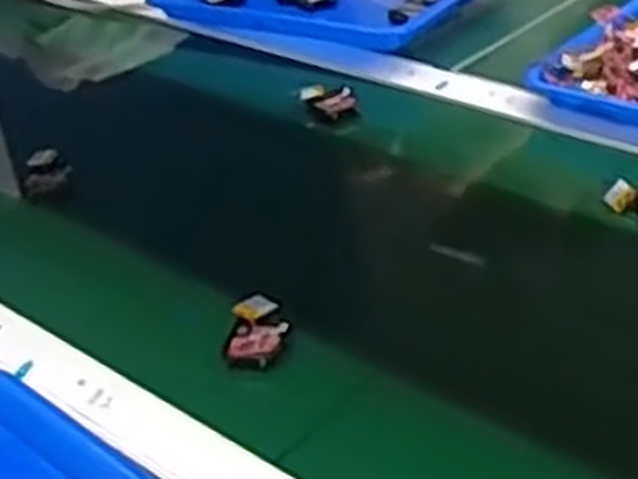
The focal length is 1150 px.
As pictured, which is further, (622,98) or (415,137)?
(415,137)

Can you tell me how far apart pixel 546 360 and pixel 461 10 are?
0.479m

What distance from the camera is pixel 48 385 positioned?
0.739m

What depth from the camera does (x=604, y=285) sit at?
1.326 meters

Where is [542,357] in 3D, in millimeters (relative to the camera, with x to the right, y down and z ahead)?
(267, 140, 1369)

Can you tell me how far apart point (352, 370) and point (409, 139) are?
57.7cm

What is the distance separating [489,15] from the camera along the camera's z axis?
111.1 centimetres

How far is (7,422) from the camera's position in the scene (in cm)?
69.6

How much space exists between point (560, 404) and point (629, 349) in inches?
4.27

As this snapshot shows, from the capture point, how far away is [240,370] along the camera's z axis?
0.716 m

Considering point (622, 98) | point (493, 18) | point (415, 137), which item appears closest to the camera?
point (622, 98)

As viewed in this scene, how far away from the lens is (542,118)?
92.3 cm

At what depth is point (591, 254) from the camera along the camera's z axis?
4.340 feet

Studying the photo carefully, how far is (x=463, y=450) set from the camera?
2.237 feet

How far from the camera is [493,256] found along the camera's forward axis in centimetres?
132.9

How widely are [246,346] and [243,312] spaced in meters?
0.026

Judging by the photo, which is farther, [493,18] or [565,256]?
[565,256]

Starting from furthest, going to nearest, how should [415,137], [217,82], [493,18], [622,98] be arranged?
[217,82] > [415,137] > [493,18] > [622,98]

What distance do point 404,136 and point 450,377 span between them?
0.310 metres

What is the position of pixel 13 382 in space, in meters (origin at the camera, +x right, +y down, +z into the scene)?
(-0.180, 0.083, 0.706)

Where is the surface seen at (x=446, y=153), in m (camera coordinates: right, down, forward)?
(0.142, -0.095, 1.268)

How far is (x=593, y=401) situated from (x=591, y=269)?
15.8cm

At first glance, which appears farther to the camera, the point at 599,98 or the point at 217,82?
the point at 217,82
